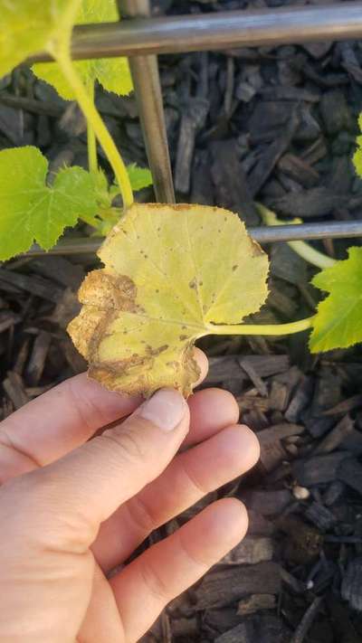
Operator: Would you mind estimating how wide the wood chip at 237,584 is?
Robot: 1.9cm.
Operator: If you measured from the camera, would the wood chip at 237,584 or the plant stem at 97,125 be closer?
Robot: The plant stem.
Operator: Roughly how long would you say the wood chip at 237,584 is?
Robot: 5.3cm.
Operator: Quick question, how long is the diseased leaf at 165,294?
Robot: 9.0cm.
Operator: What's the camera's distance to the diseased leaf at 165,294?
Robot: 42.8cm.
